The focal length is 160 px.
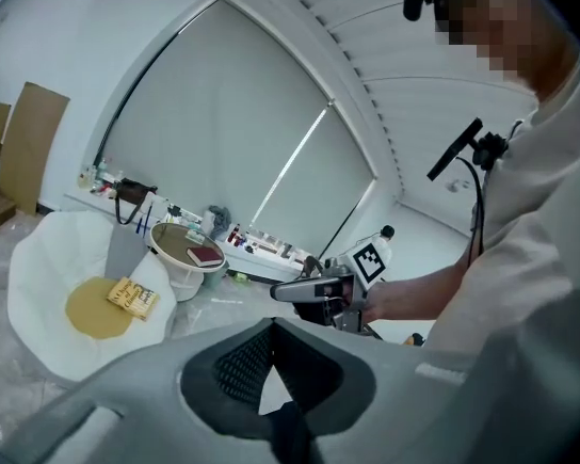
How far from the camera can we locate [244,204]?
70.76 inches

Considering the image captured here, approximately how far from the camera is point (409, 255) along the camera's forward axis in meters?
2.87

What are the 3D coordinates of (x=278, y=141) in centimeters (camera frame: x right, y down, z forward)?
(-11.5, -102.9, 169.6)

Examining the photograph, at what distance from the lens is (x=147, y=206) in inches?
42.24

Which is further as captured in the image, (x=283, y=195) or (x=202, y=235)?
(x=283, y=195)

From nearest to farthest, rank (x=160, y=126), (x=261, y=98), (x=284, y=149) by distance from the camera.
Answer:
(x=160, y=126) < (x=261, y=98) < (x=284, y=149)

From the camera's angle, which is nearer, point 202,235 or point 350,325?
point 350,325

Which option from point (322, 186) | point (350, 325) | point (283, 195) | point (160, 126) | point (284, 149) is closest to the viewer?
point (350, 325)

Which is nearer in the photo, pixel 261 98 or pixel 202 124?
pixel 202 124

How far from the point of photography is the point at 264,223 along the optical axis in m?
2.06

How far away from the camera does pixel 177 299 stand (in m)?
0.96

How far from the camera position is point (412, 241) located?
9.674 ft

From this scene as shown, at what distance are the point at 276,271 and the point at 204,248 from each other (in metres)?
1.36

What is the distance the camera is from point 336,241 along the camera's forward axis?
3.04 metres

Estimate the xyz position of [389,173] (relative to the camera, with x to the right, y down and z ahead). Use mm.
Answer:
(1971, -1165, 2861)

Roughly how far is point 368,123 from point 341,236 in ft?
6.42

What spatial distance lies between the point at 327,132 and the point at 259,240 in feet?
5.62

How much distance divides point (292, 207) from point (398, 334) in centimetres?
295.7

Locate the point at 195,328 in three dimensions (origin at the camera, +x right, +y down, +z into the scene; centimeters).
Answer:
(-67.9, 69.8, 94.1)

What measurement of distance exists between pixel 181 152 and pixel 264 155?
85.8 centimetres

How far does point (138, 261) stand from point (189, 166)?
1.01 metres

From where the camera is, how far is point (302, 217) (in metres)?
2.37

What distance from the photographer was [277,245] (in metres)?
2.33
